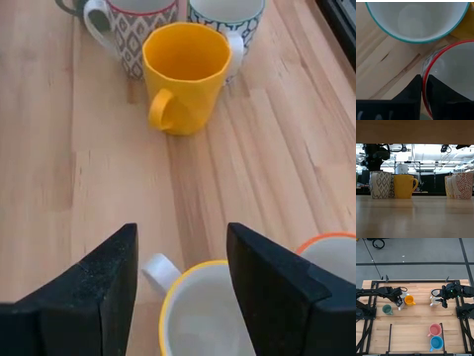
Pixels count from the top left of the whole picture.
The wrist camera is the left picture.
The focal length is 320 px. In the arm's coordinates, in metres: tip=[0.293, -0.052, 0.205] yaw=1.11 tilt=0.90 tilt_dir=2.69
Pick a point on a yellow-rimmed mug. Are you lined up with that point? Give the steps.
Yellow-rimmed mug: at (203, 311)
Where the gripper would land if lowered straight down: (176, 297)
Gap right in the picture ≈ 0.021 m
Gap up in the picture ≈ -0.003 m
Picture right, in the arm's axes = (cos(yaw), sin(yaw)) = (cos(1.11), sin(1.11)) = (0.445, 0.896)
Picture up, in the arm's axes = (-sin(yaw), cos(yaw)) = (-0.896, 0.445)
Move = gap right × picture right + gap up × picture up = 0.021 × (0.445, 0.896) + (-0.003) × (-0.896, 0.445) = (0.012, 0.017) m
New position = tip + move = (0.293, -0.052) + (0.012, 0.017) = (0.305, -0.035) m
Length of the move = √(0.012² + 0.017²) = 0.021 m
Lined up (within 0.02 m)? 0.021 ≥ 0.02, so no
